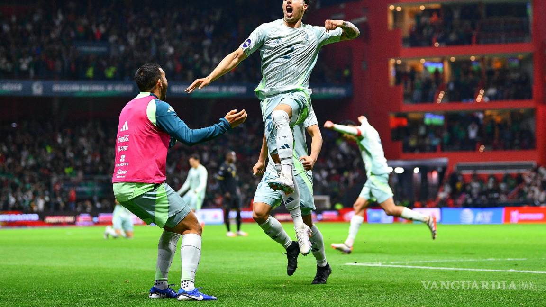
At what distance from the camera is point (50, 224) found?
3481cm

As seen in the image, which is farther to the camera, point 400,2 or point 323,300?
point 400,2

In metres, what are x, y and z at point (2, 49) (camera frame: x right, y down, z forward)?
(-14.31, -5.47, 41.06)

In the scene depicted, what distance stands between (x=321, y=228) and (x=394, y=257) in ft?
49.9

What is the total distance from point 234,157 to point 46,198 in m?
17.2

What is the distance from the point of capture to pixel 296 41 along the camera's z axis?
882 centimetres

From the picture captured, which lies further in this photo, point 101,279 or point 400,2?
point 400,2

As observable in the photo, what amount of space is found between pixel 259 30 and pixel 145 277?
370cm

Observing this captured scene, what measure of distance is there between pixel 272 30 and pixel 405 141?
125 feet

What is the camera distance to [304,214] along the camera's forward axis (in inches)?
369

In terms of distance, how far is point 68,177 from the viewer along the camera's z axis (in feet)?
120

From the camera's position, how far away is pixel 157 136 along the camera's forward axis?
294 inches

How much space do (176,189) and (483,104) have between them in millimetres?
19341

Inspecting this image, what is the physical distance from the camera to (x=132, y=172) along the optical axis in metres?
7.36

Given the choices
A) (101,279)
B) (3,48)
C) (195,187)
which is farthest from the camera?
(3,48)

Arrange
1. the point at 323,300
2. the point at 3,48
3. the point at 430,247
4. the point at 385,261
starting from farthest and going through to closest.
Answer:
the point at 3,48, the point at 430,247, the point at 385,261, the point at 323,300

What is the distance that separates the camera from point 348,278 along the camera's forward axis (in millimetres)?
9641

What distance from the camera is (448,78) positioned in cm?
4838

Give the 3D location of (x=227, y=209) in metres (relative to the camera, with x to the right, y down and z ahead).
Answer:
(-1.35, 1.66, 23.19)

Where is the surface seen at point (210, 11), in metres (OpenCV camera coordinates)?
(-3.99, -9.02, 49.41)

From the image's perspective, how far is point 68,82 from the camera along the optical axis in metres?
41.5

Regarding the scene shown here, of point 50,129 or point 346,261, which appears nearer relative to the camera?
point 346,261

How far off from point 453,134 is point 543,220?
13215 mm
